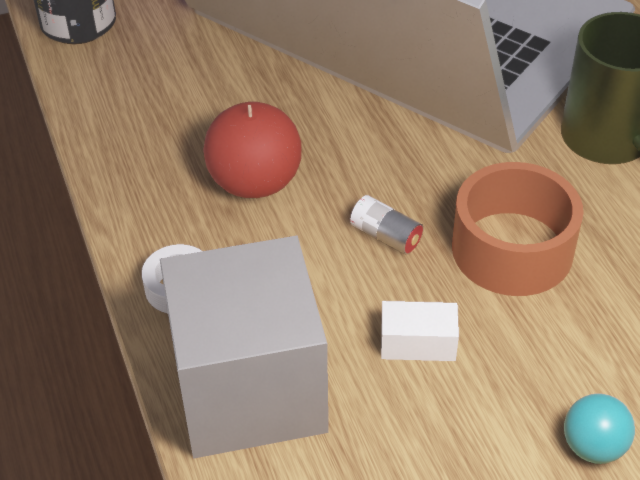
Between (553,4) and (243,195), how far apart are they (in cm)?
36.9

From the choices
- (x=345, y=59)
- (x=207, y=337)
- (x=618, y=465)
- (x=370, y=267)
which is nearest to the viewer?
(x=207, y=337)

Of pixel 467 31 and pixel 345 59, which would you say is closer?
pixel 467 31

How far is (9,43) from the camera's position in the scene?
2.183 metres

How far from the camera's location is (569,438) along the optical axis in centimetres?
72.9

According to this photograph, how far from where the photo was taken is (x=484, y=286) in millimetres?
841

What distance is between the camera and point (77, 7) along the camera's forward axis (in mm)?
1008

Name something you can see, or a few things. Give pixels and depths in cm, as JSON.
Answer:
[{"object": "box", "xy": [247, 345], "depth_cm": 68.7}]

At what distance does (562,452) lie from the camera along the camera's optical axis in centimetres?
74.9

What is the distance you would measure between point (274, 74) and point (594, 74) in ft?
0.933

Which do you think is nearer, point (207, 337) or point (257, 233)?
point (207, 337)

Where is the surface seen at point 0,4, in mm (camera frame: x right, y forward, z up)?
(-620, 2229, 457)

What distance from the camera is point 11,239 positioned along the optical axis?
1.842 metres

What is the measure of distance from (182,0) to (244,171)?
0.963 ft

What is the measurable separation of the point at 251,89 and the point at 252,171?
0.517 feet

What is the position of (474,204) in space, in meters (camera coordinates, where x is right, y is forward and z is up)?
(0.117, 0.869, 0.027)

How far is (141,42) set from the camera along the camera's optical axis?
104.4 centimetres

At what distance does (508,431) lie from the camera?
2.495 ft
